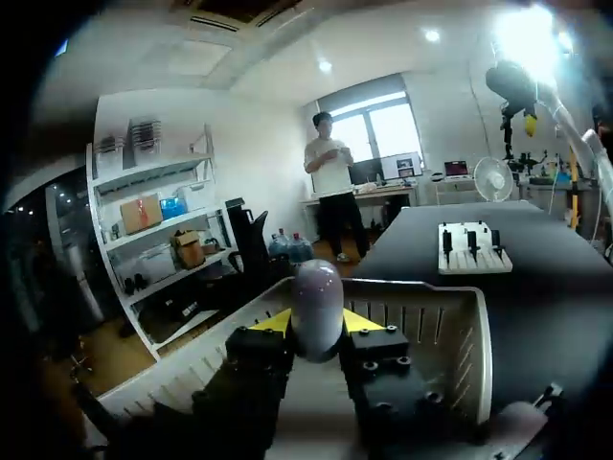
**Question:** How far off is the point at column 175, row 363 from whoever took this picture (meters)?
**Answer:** 0.135 meters

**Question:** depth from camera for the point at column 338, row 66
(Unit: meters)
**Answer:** 2.022 meters

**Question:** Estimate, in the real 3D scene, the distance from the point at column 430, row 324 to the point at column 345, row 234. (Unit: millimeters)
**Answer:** 3278 millimeters

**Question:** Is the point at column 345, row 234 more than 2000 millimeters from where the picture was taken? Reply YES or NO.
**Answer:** YES

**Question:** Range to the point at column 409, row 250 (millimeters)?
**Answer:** 446 millimeters

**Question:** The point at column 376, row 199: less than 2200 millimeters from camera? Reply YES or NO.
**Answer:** NO

